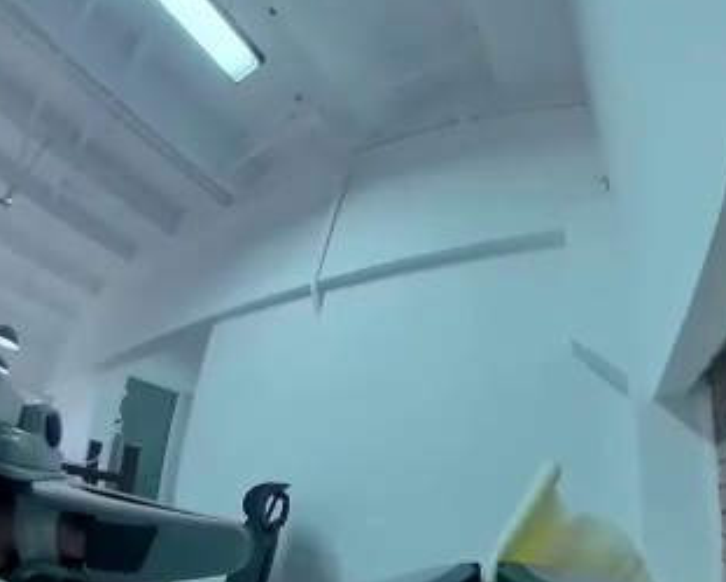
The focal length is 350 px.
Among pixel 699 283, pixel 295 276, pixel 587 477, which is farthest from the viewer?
pixel 295 276

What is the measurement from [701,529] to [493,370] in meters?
0.82

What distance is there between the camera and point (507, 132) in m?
1.79

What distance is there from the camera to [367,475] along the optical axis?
122.5 cm

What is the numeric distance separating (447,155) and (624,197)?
1167mm

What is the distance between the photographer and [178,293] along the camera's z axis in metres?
3.07

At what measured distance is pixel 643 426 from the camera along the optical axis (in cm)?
63.9

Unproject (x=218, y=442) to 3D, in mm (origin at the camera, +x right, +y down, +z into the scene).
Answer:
(-836, 774, 1881)

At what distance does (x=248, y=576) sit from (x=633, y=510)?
3.890 feet

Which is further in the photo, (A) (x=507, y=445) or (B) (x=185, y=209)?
(B) (x=185, y=209)

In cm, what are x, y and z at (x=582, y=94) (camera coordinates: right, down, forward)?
(109.6, -117.6, 168.2)

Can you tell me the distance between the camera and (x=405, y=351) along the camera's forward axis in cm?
142.3

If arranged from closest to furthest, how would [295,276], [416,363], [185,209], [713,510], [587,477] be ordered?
[713,510] < [587,477] < [416,363] < [295,276] < [185,209]

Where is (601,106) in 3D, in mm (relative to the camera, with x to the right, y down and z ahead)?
(818, -764, 1123)

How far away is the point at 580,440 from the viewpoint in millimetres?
836

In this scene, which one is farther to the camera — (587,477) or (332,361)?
(332,361)

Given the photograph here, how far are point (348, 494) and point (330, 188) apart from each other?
1860 millimetres

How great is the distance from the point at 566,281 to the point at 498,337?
1.107 ft

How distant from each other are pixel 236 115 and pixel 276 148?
0.38 metres

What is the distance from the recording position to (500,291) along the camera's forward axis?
131.4 centimetres

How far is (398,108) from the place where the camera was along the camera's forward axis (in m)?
2.31

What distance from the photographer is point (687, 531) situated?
0.43 m

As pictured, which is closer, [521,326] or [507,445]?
[507,445]
